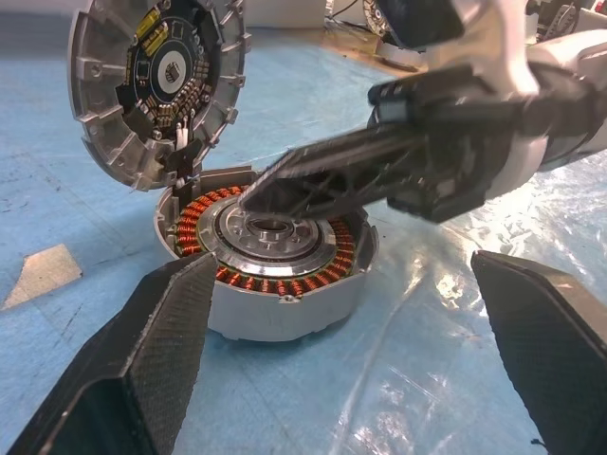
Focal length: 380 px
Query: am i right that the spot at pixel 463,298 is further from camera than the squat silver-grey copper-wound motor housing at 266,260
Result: Yep.
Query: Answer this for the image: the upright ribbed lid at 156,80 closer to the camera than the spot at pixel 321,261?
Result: Yep.
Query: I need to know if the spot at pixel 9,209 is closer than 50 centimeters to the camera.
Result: Yep.
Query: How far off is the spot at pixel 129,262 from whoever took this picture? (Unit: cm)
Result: 17.9
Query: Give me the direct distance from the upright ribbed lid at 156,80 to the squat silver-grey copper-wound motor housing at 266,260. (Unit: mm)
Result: 77
